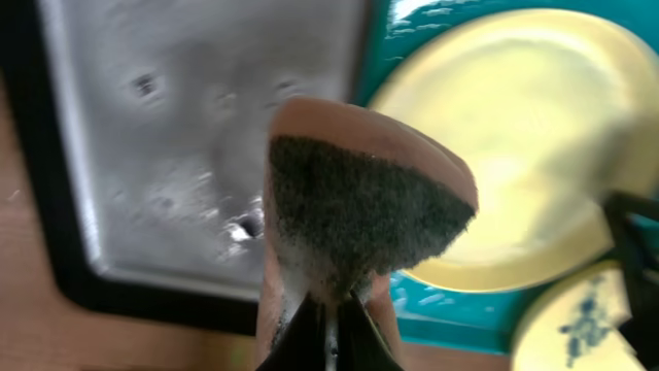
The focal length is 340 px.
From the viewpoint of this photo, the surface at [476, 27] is 184 millimetres away.
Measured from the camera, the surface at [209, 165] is 226 millimetres away.
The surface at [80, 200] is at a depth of 238 millimetres.
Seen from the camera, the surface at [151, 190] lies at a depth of 235 millimetres.
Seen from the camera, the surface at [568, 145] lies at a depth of 213 millimetres.
